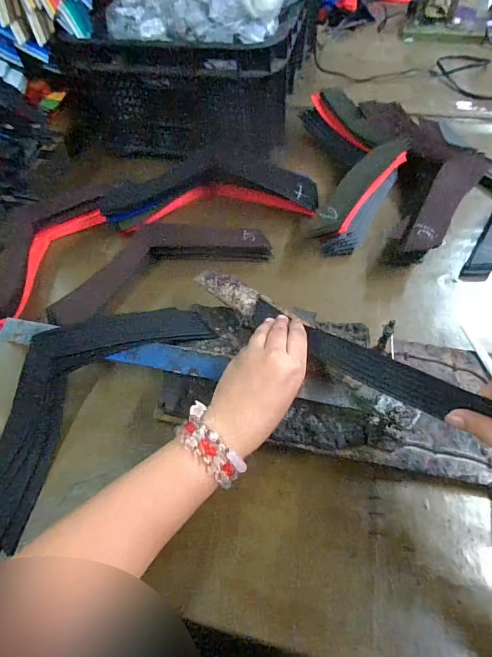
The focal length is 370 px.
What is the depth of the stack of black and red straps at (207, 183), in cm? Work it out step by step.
Edge pixels: (99, 205), (316, 185)
True span ≈ 36.1 cm
Span in the image = √((316 - 99)² + (205 - 185)²) = 218 px
Depth = focal length · true span / span in the image = 370 · 36.1 / 218 = 61.3 cm
